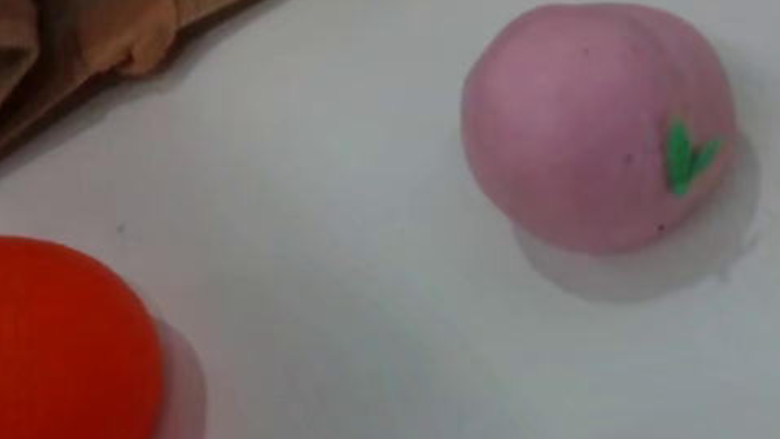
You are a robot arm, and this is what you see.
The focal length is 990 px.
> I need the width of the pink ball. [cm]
6.1 cm
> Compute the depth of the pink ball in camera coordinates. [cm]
20.5 cm
